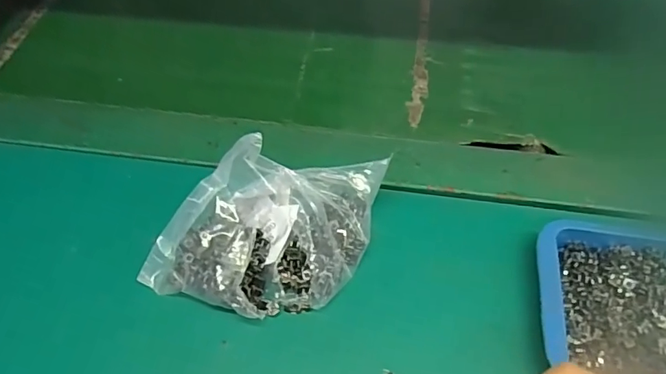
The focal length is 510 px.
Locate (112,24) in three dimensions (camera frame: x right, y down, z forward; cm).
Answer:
(-22.6, -16.6, 52.6)

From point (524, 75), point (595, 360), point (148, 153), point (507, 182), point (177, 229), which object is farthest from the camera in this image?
point (524, 75)

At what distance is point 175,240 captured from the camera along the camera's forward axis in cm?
34.5

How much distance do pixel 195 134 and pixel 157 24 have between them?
0.177 metres

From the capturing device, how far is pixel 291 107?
46.4 cm

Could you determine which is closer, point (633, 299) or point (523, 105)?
point (633, 299)

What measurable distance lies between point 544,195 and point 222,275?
24.1cm

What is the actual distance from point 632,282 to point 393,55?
288 mm

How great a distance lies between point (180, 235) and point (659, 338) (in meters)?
0.304

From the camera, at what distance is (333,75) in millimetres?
489

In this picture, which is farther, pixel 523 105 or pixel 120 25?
pixel 120 25

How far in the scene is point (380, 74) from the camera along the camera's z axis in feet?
1.602

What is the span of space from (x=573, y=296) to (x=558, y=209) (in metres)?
0.077

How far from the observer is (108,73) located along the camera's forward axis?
1.621 feet

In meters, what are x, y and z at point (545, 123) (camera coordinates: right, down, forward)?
(0.185, -0.056, 0.449)

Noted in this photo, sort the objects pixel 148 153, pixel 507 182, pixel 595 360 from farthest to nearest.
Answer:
pixel 148 153 → pixel 507 182 → pixel 595 360

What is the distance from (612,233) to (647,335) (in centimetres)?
7.4

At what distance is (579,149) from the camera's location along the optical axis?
43.1 cm

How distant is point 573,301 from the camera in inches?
12.69

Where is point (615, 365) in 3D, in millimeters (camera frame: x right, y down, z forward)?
(166, 105, 301)

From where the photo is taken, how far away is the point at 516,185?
0.391 meters

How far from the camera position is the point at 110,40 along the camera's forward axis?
20.22 inches

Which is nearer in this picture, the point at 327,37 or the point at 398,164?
the point at 398,164
